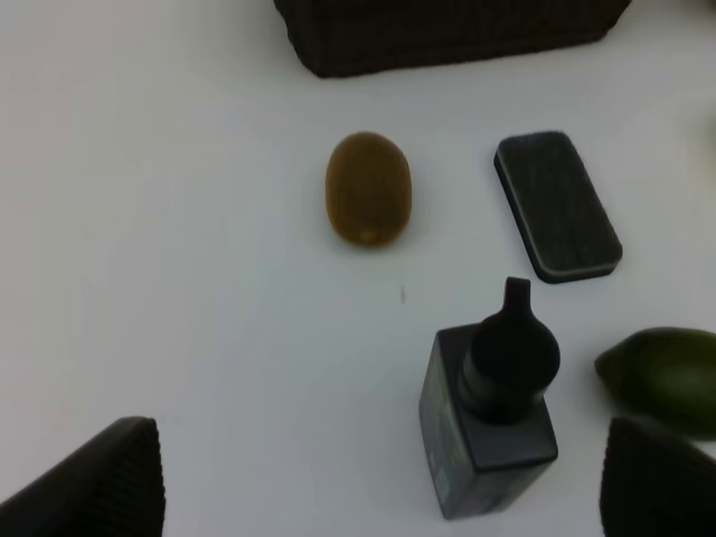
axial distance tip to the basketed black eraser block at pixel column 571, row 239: 29.1 cm
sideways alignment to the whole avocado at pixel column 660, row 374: right 14.6 cm
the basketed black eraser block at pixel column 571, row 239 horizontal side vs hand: right
